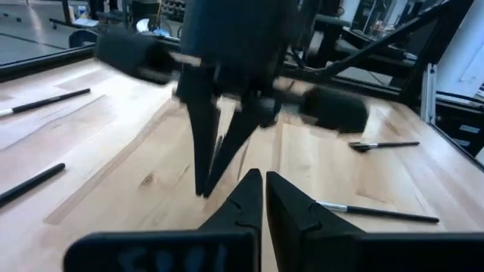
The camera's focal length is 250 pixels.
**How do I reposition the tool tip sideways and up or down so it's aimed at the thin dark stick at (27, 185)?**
left 18.8 cm, down 4.9 cm

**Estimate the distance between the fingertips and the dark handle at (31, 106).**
about 34.0 cm

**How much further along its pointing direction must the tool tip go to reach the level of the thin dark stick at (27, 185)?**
about 7.6 cm

